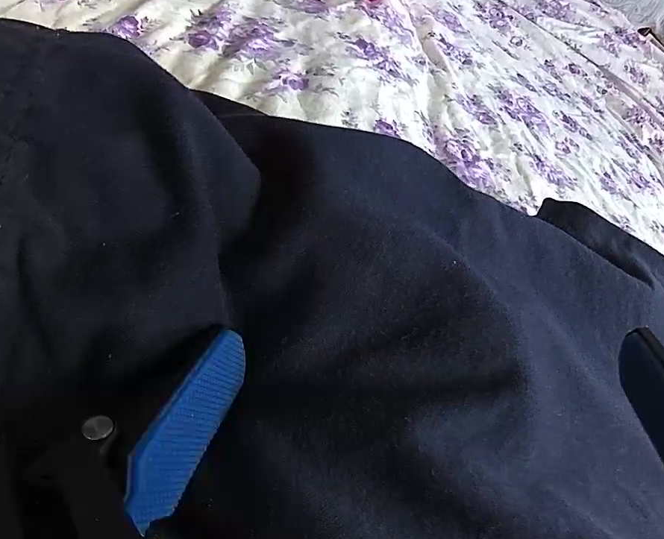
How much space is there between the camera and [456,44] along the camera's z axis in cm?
41.2

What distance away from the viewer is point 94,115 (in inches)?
3.87

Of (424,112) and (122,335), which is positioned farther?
(424,112)

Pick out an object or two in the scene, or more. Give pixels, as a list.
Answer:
- purple-flowered bedsheet [509, 75]

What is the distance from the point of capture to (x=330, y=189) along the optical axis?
127 mm

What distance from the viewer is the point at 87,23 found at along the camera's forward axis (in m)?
0.195

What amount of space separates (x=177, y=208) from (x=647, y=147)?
0.671 m

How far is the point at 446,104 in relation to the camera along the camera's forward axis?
0.315 meters

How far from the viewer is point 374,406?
11.3cm

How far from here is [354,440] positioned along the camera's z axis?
0.108 m

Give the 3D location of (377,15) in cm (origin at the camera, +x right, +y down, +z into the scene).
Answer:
(3.0, -20.5, 33.2)

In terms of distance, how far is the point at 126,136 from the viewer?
3.96 inches

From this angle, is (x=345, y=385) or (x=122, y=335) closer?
(x=122, y=335)

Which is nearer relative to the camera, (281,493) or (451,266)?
(281,493)

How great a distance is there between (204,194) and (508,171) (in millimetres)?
237

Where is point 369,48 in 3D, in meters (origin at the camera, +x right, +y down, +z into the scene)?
(0.021, -0.149, 0.286)

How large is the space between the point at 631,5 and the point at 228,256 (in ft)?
2.825

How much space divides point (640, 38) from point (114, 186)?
849 mm
